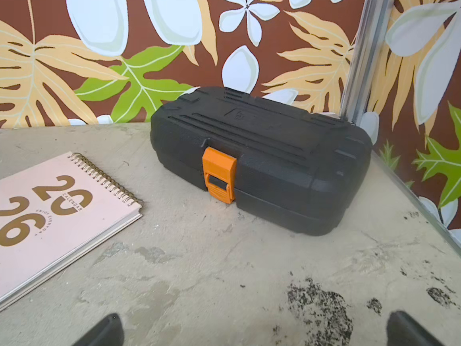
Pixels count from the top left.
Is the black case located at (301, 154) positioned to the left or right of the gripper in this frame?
Going by the photo, right.
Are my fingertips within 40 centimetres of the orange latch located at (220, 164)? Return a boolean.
true
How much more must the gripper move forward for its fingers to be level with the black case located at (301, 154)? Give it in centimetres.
Around 17.5 centimetres forward.
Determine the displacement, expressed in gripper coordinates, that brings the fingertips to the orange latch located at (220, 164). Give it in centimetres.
The gripper should go 3.5 centimetres left, 2.1 centimetres down and 17.7 centimetres forward.
